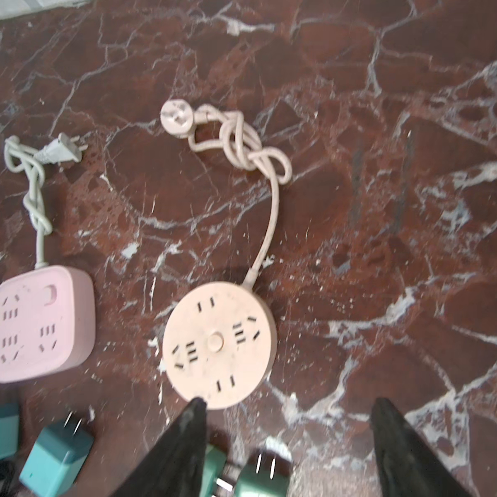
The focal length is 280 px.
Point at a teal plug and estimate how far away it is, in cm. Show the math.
Pixel: (55, 456)
Edge pixels: (34, 444), (81, 468)
Size in pixels = √((81 − 34)² + (468 − 444)²) = 53 px
Actual size ≈ 4.6 cm
Distance = focal length × actual size ÷ size in pixels = 280 × 4.6 ÷ 53 = 24.3 cm
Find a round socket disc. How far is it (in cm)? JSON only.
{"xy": [218, 348], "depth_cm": 24.6}
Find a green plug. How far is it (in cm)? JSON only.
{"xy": [262, 475], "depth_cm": 23.7}
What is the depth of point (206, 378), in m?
0.24
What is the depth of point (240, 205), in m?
0.31
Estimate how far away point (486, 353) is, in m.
0.24
